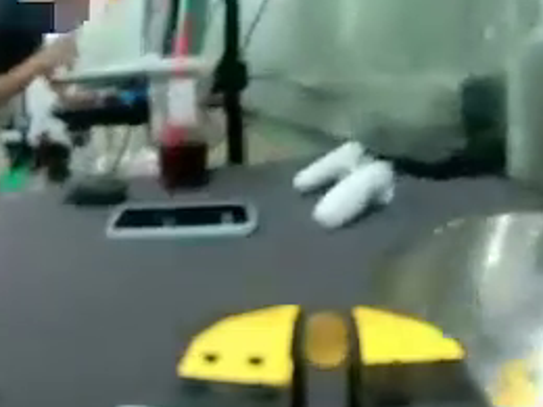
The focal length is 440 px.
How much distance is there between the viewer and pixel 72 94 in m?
1.67

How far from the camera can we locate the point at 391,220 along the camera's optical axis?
0.49 metres

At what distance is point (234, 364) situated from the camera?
8.7 cm

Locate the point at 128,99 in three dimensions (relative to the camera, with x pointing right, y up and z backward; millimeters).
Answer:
(-586, 397, -1674)

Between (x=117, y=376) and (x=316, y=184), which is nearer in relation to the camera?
(x=117, y=376)

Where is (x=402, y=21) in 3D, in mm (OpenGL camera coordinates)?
(252, 349, -770)

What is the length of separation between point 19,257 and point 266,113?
41.78 inches

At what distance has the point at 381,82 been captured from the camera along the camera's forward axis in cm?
87.3

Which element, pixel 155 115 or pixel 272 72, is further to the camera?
pixel 272 72

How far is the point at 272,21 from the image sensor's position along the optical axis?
124.2cm

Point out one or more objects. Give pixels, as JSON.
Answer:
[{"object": "candy", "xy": [324, 334]}]

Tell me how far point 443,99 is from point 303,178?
331 mm

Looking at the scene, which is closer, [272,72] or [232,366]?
[232,366]

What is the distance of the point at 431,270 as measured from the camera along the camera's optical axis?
22.2 centimetres

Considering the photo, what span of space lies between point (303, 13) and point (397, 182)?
0.67 metres

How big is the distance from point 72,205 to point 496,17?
68.9 cm

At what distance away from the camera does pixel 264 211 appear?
0.54m

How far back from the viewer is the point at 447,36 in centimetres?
67.7
